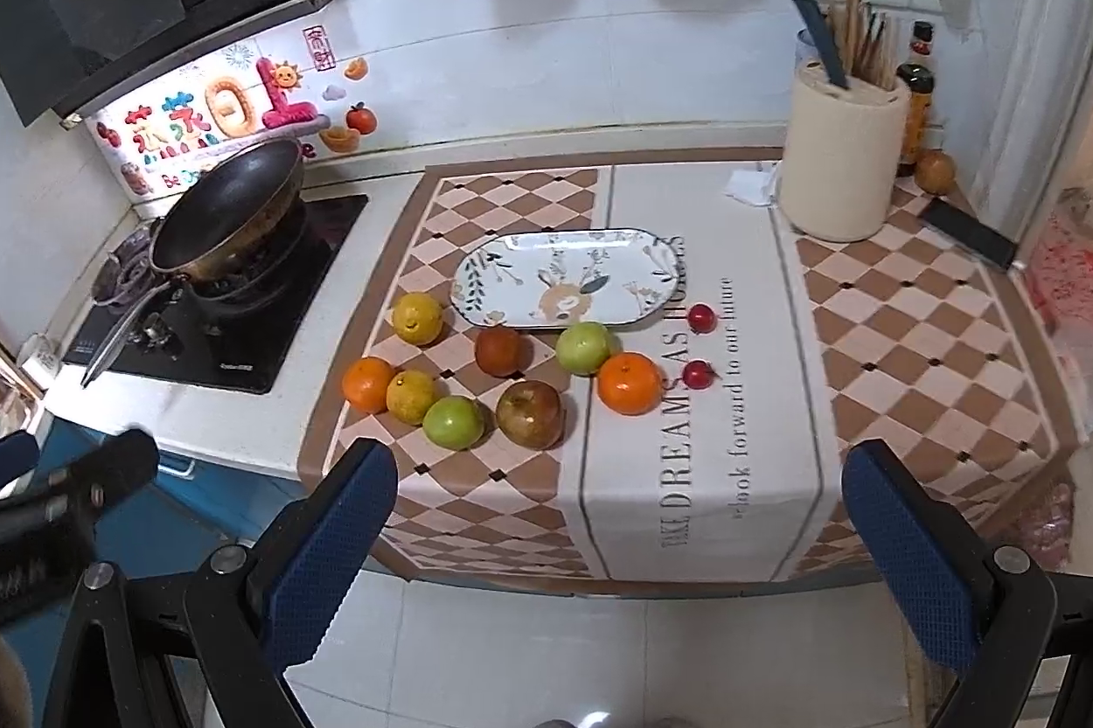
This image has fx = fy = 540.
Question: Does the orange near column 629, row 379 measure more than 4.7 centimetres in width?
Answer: Yes.

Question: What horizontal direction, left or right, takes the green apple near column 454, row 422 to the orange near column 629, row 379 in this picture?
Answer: Right.

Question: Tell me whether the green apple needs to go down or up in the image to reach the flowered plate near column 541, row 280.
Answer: Up.

